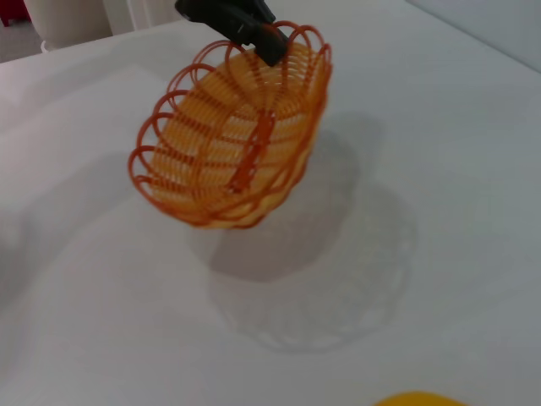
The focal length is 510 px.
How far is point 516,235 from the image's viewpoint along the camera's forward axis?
0.348 meters

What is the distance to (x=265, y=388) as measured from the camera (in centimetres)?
28.0

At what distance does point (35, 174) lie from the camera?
0.457 meters

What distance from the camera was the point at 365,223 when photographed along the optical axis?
369mm

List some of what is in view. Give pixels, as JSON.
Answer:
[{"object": "basket", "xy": [237, 152]}]

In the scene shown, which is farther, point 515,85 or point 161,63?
point 161,63

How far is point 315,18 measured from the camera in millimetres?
667

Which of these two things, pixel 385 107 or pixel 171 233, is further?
pixel 385 107

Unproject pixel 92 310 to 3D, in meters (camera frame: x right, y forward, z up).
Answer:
(-0.118, 0.332, -0.069)

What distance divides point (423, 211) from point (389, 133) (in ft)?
0.345

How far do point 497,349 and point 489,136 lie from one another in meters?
0.210

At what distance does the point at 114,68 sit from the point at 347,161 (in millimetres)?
336

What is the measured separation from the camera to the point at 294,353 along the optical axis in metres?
0.294

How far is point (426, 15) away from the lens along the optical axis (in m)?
0.638

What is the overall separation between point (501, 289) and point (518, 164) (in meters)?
0.132

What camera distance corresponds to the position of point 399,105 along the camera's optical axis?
0.487 meters

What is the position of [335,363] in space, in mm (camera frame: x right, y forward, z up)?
(33, 287, -89)

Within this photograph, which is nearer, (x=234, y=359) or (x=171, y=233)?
(x=234, y=359)
